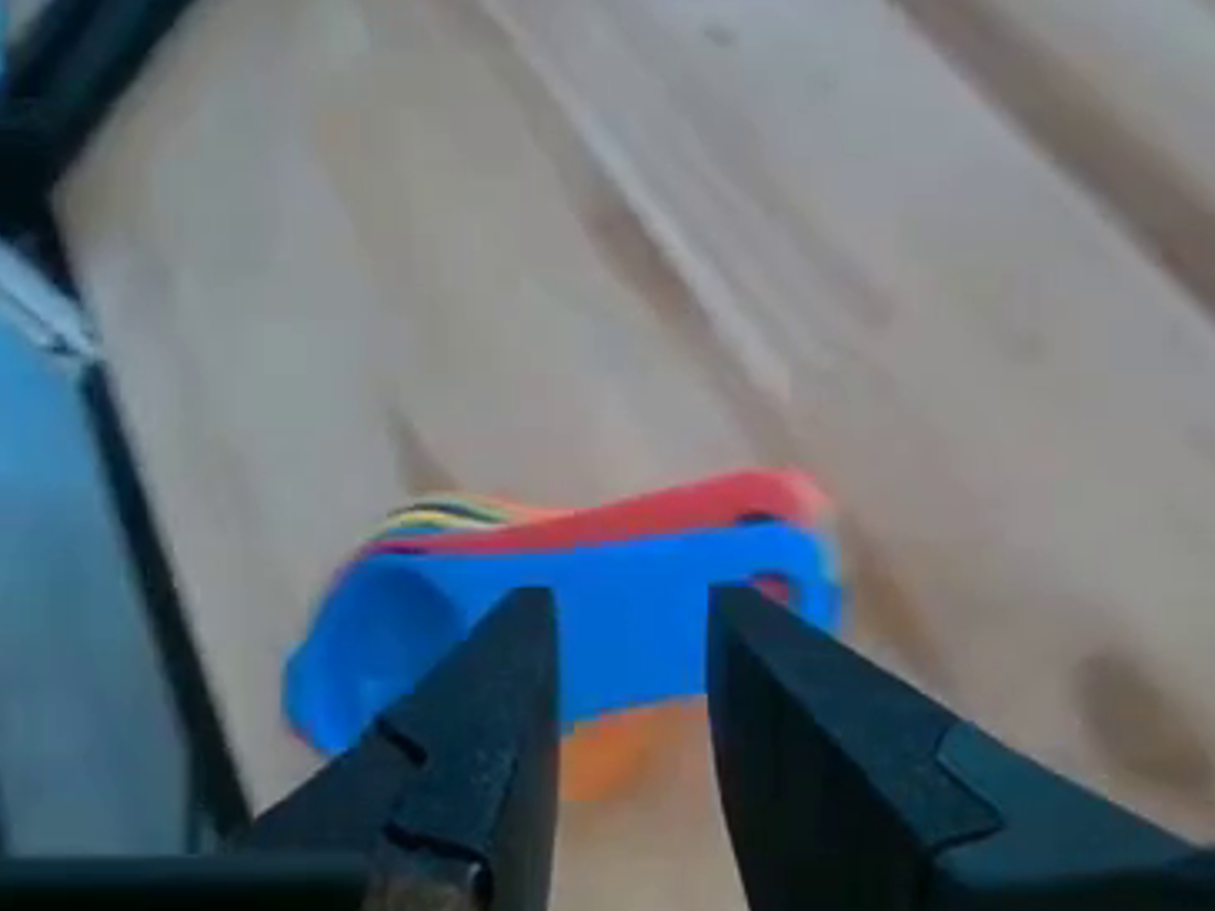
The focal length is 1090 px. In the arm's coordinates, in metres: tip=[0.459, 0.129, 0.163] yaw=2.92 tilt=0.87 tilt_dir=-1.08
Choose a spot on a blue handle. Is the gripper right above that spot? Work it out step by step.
Blue handle: at (405, 605)
Where the gripper would land: (1059, 684)
Error right in the image ≈ -0.122 m
Error up in the image ≈ 0.019 m
Image right, in the arm's axes = (cos(yaw), sin(yaw)) = (cos(2.92), sin(2.92)) = (-0.976, 0.220)
Image up, in the arm's axes = (-sin(yaw), cos(yaw)) = (-0.220, -0.976)
Move = error right × image right + error up × image up = -0.122 × (-0.976, 0.220) + 0.019 × (-0.220, -0.976) = (0.115, -0.045) m
New position = tip + move = (0.459, 0.129) + (0.115, -0.045) = (0.574, 0.084) m
Length of the move = √(0.115² + (-0.045)²) = 0.123 m
Lined up (within 0.02 m)? 0.123 ≥ 0.02, so no
